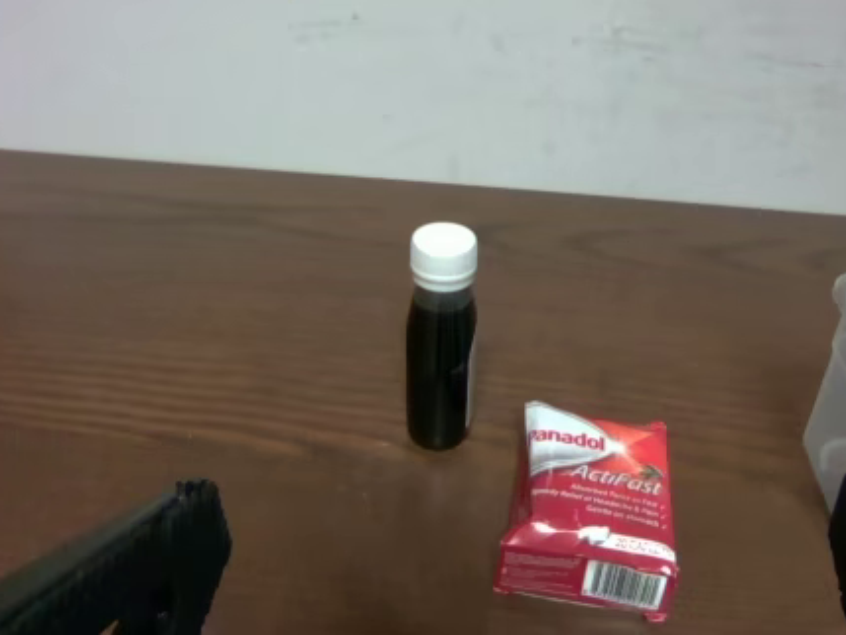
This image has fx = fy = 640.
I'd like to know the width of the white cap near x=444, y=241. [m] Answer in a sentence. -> The white cap near x=444, y=241 is approximately 0.028 m in width.
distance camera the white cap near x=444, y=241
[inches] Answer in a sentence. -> Relative to the camera, the white cap near x=444, y=241 sits at a depth of 11.1 in.
